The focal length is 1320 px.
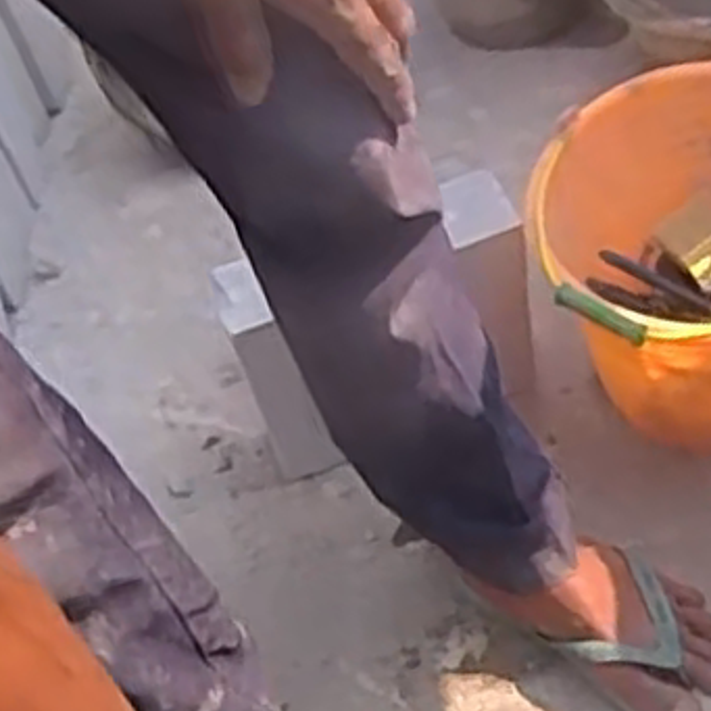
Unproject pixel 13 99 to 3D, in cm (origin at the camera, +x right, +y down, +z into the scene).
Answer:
(-33.4, -24.8, 144.7)

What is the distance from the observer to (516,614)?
3.257 feet

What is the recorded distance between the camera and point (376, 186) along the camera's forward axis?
0.718 metres

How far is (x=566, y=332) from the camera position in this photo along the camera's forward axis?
117.4 centimetres

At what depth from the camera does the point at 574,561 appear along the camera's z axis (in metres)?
0.961

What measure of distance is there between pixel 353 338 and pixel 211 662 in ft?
0.767

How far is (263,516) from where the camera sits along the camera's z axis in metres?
1.197

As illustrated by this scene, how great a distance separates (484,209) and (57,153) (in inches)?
24.02

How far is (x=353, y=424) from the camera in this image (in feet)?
2.935

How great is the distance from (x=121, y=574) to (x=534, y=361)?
0.537 m

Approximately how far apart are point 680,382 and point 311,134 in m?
0.436

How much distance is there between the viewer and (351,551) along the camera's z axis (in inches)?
44.14

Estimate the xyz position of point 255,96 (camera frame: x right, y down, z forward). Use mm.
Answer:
(-44, -119, 663)

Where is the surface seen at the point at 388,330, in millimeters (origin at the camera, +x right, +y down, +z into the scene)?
(20, -13, 785)

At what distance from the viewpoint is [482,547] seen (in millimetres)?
960

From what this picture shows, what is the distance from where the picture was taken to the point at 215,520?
46.77 inches
